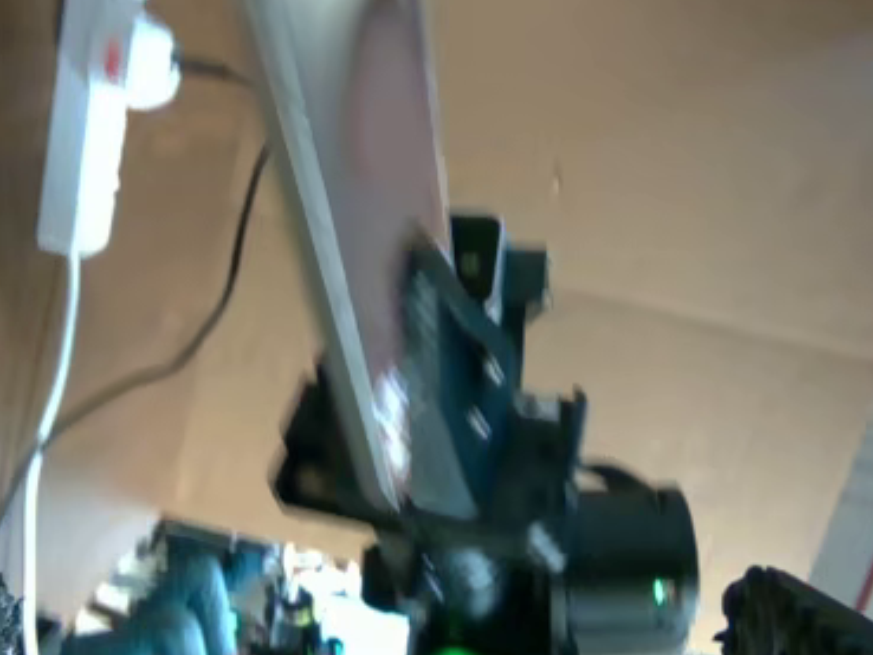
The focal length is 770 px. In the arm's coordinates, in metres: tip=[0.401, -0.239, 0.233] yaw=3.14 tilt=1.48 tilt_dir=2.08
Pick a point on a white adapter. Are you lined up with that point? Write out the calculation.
White adapter: at (119, 72)
Where the gripper would land if lowered vertically: left of the image
Offset right in the image ~ 0.178 m
Offset up in the image ~ -0.341 m
Image right, in the arm's axes = (cos(yaw), sin(yaw)) = (cos(3.14), sin(3.14)) = (-1.000, 0.002)
Image up, in the arm's axes = (-sin(yaw), cos(yaw)) = (-0.002, -1.000)
Move = offset right * image right + offset up * image up = 0.178 * (-1.000, 0.002) + (-0.341) * (-0.002, -1.000) = (-0.177, 0.341) m
Target = tip + move = (0.401, -0.239) + (-0.177, 0.341) = (0.224, 0.102) m
Length of the move = sqrt((-0.177)**2 + 0.341**2) = 0.384 m
Lined up (within 0.02 m)? 0.384 >= 0.02, so no
